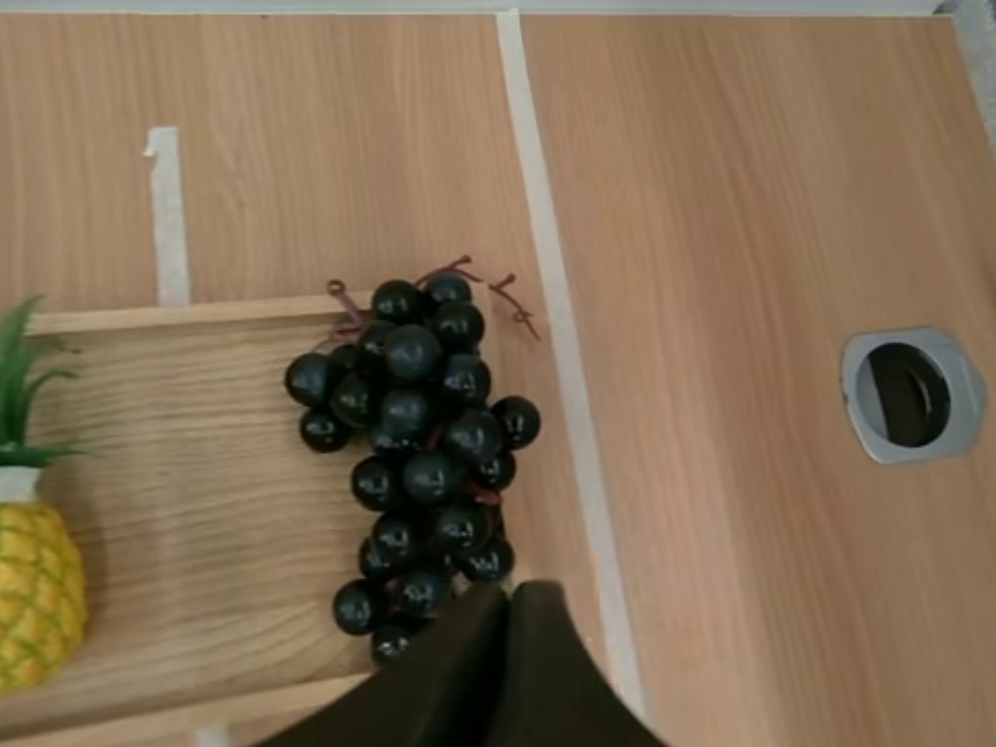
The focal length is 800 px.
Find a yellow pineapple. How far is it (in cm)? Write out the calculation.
Position in the image: (13, 571)
Endpoints: (14, 310), (14, 690)
Span in pixels = 690 - 310 = 380 px
Physical span ≈ 12.5 cm
Distance = focal length · physical span / span in pixels = 800 · 12.5 / 380 = 26.3 cm
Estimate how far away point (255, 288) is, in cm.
34.5
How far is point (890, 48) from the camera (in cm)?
46.2
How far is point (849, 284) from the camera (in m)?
0.42
